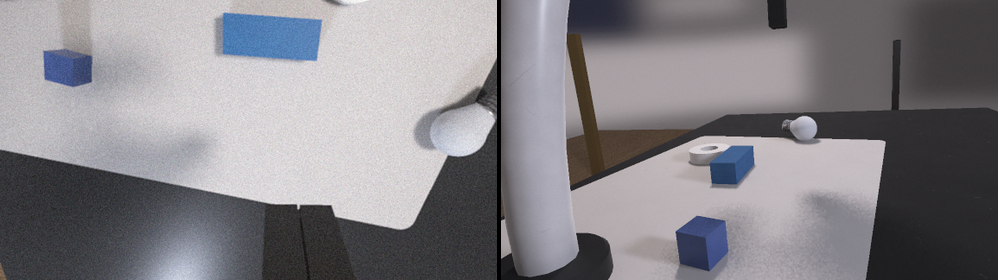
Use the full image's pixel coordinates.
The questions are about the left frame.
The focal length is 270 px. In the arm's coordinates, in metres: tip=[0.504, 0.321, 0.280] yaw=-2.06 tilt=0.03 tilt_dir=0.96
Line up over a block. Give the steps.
Block: pixel (271, 36)
Spot straight below the gripper: (287, 106)
Error right in the image ≈ -0.018 m
Error up in the image ≈ 0.075 m
Image right, in the arm's axes = (cos(yaw), sin(yaw)) = (cos(-2.06), sin(-2.06)) = (-0.470, -0.883)
Image up, in the arm's axes = (-sin(yaw), cos(yaw)) = (0.883, -0.470)
Move = error right * image right + error up * image up = -0.018 * (-0.470, -0.883) + 0.075 * (0.883, -0.470) = (0.075, -0.019) m
Goal = tip + move = (0.504, 0.321) + (0.075, -0.019) = (0.579, 0.302) m
Length of the move = sqrt(0.075^2 + (-0.019)^2) = 0.077 m
Lined up before moving (within 0.02 m)? 0.077 >= 0.02, so no
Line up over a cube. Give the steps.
Cube: pixel (67, 67)
Spot straight below the gripper: (287, 106)
Error right in the image ≈ -0.224 m
Error up in the image ≈ 0.043 m
Image right, in the arm's axes = (cos(yaw), sin(yaw)) = (cos(-2.06), sin(-2.06)) = (-0.470, -0.883)
Image up, in the arm's axes = (-sin(yaw), cos(yaw)) = (0.883, -0.470)
Move = error right * image right + error up * image up = -0.224 * (-0.470, -0.883) + 0.043 * (0.883, -0.470) = (0.143, 0.178) m
Goal = tip + move = (0.504, 0.321) + (0.143, 0.178) = (0.647, 0.499) m
Length of the move = sqrt(0.143^2 + 0.178^2) = 0.228 m
Lined up before moving (within 0.02 m)? 0.228 >= 0.02, so no
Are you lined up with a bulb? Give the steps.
Bulb: pixel (470, 123)
Spot straight below the gripper: (287, 106)
Error right in the image ≈ 0.178 m
Error up in the image ≈ -0.002 m
Image right, in the arm's axes = (cos(yaw), sin(yaw)) = (cos(-2.06), sin(-2.06)) = (-0.470, -0.883)
Image up, in the arm's axes = (-sin(yaw), cos(yaw)) = (0.883, -0.470)
Move = error right * image right + error up * image up = 0.178 * (-0.470, -0.883) + (-0.002) * (0.883, -0.470) = (-0.085, -0.156) m
Goal = tip + move = (0.504, 0.321) + (-0.085, -0.156) = (0.419, 0.165) m
Length of the move = sqrt((-0.085)^2 + (-0.156)^2) = 0.178 m
Lined up (within 0.02 m)? 0.178 >= 0.02, so no
